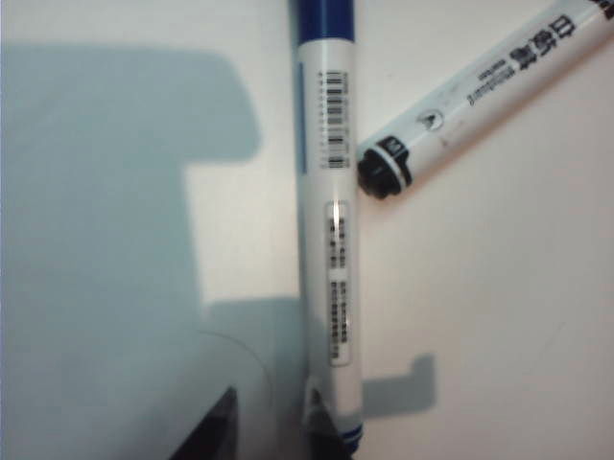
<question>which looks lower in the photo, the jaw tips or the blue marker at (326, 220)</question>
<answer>the jaw tips</answer>
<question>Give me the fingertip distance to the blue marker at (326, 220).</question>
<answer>approx. 0.047 m</answer>
